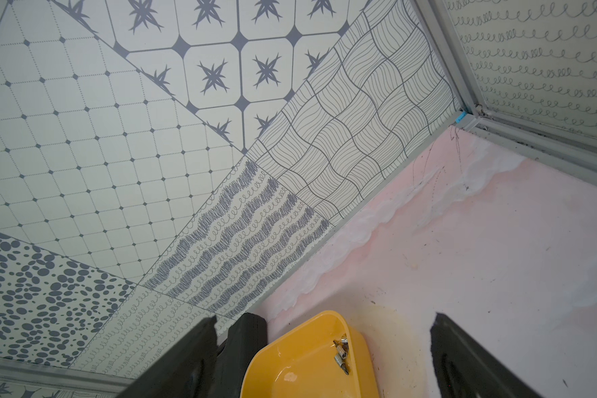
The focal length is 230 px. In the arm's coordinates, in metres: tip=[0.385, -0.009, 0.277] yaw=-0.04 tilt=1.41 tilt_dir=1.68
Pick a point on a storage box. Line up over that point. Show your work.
Storage box: pixel (297, 372)
Where the gripper would land: below the picture
Gap right in the picture: about -0.291 m
Gap up in the picture: about 0.090 m
Picture right, in the arm's axes = (cos(yaw), sin(yaw)) = (cos(-0.04), sin(-0.04)) = (0.999, -0.040)
Picture up, in the arm's axes = (-sin(yaw), cos(yaw)) = (0.040, 0.999)
Move = gap right * picture right + gap up * picture up = -0.291 * (0.999, -0.040) + 0.090 * (0.040, 0.999) = (-0.287, 0.102) m
New position = tip + move = (0.385, -0.009) + (-0.287, 0.102) = (0.098, 0.093) m
Length of the move = sqrt((-0.287)^2 + 0.102^2) = 0.305 m
Lined up already (within 0.02 m)? 0.305 >= 0.02, so no
